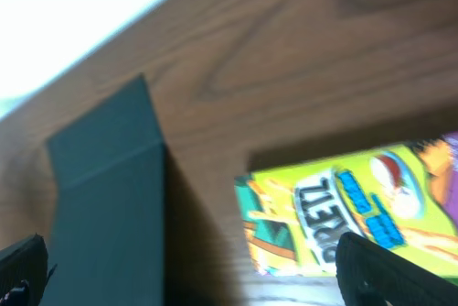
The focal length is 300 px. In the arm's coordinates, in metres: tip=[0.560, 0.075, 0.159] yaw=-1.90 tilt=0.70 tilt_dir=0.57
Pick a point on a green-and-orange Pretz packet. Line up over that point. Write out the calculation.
Green-and-orange Pretz packet: pixel (396, 193)
Where the gripper would land: (296, 195)
Error right in the picture ≈ 0.058 m
Error up in the picture ≈ 0.007 m
Picture right, in the arm's axes = (cos(yaw), sin(yaw)) = (cos(-1.90), sin(-1.90)) = (-0.323, -0.946)
Picture up, in the arm's axes = (-sin(yaw), cos(yaw)) = (0.946, -0.323)
Move = error right × picture right + error up × picture up = 0.058 × (-0.323, -0.946) + 0.007 × (0.946, -0.323) = (-0.012, -0.057) m
New position = tip + move = (0.560, 0.075) + (-0.012, -0.057) = (0.548, 0.018) m
Length of the move = √((-0.012)² + (-0.057)²) = 0.058 m
Lined up to begin with (within 0.02 m)? 0.058 ≥ 0.02, so no
